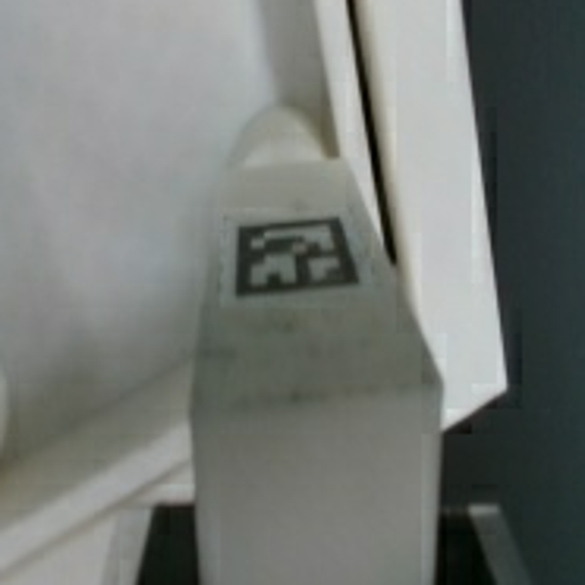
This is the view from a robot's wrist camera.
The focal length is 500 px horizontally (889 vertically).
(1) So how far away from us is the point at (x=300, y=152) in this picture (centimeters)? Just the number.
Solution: 13.0
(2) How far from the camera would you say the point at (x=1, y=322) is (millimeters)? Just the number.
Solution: 160
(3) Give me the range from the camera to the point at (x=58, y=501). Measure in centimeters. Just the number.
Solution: 14.4
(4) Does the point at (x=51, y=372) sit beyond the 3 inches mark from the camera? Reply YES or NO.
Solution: YES
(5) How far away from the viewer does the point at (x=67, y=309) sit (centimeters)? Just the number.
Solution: 16.0
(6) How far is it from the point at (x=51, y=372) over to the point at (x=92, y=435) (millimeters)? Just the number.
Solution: 20
